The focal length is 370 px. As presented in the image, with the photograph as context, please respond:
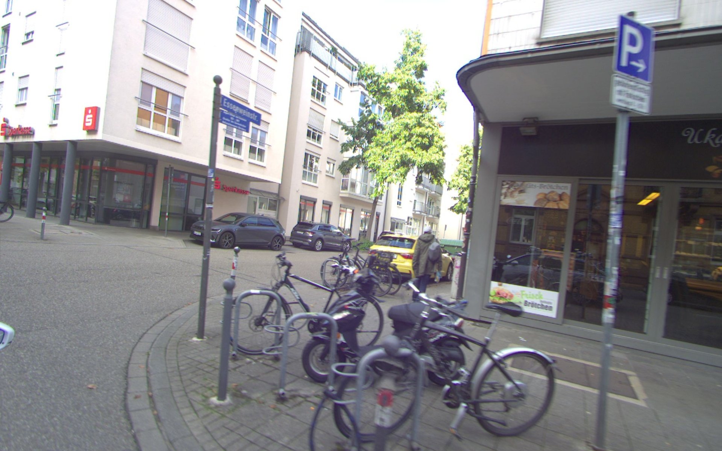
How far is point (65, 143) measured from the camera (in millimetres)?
15177

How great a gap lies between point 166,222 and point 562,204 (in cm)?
1792

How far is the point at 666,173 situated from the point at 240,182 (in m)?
20.0

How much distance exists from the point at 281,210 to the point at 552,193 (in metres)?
20.7

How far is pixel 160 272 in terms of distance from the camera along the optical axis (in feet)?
27.0

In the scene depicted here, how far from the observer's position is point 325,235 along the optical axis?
21578 millimetres

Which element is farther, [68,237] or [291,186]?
[291,186]

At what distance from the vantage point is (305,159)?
25.6 m

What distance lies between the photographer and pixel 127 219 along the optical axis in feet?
64.3

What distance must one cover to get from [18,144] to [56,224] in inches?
248

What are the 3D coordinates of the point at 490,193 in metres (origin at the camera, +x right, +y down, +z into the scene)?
(2.24, -0.72, 6.53)

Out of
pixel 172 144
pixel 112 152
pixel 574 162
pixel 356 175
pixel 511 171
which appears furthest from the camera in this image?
pixel 356 175

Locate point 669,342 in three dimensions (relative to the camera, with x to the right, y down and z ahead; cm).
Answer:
(437, 146, 528)

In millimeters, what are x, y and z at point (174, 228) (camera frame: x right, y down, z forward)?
(-9543, -345, 18854)

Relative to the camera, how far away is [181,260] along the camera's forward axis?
409 inches

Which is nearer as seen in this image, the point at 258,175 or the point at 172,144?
the point at 172,144

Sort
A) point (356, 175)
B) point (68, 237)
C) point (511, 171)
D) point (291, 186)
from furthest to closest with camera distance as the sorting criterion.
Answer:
point (356, 175)
point (291, 186)
point (68, 237)
point (511, 171)

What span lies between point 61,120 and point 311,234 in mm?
11811

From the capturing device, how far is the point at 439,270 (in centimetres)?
749

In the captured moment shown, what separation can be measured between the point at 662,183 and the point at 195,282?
8275mm

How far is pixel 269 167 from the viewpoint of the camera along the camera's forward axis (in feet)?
66.1

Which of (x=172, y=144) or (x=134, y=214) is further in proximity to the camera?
(x=134, y=214)

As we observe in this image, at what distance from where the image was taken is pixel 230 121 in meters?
4.45
